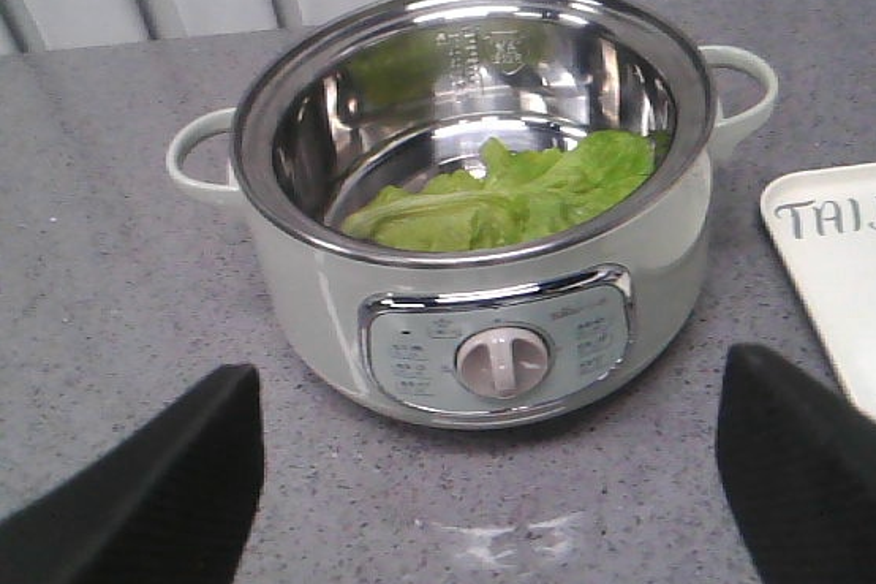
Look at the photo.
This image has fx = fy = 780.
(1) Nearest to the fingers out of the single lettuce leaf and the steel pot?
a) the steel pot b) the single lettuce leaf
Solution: a)
